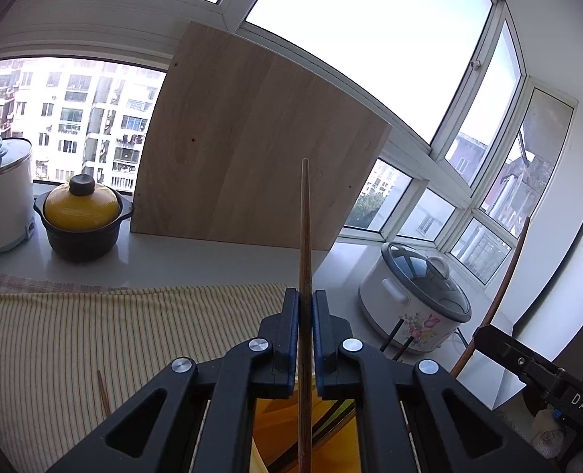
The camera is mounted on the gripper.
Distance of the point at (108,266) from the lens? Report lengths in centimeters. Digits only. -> 32.9
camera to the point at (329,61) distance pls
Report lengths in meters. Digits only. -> 0.504
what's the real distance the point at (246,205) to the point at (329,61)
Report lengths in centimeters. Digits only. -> 41.9
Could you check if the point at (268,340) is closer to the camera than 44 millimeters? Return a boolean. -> False
